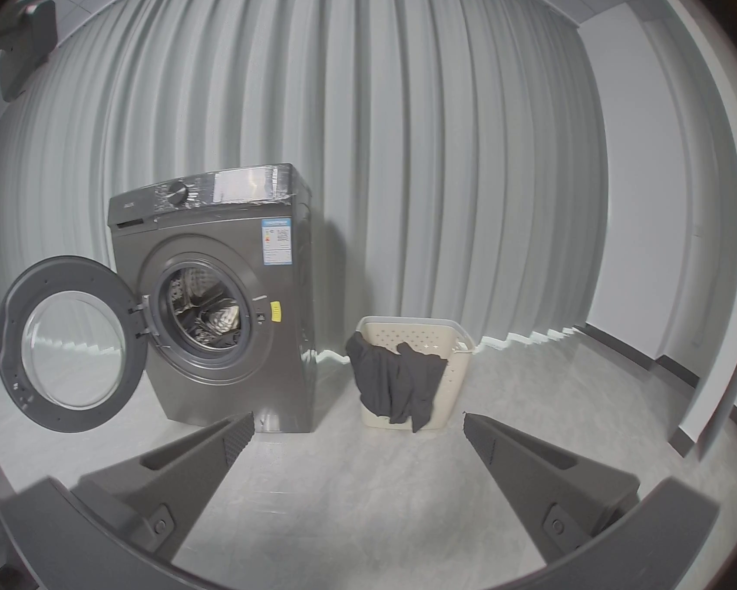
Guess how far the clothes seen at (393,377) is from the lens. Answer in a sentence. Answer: In camera coordinates, the clothes seen at (393,377) has a depth of 63.3 cm.
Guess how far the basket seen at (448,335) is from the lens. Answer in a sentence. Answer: In camera coordinates, the basket seen at (448,335) has a depth of 87.1 cm.
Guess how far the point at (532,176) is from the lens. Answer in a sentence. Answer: In camera coordinates, the point at (532,176) has a depth of 107.8 cm.
